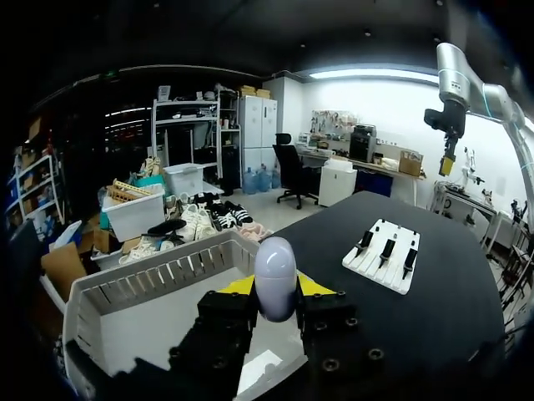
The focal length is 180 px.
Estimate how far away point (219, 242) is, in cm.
29.6
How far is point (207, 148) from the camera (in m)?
2.91
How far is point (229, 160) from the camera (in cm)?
312.4
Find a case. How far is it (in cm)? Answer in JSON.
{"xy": [274, 271], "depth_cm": 9.3}
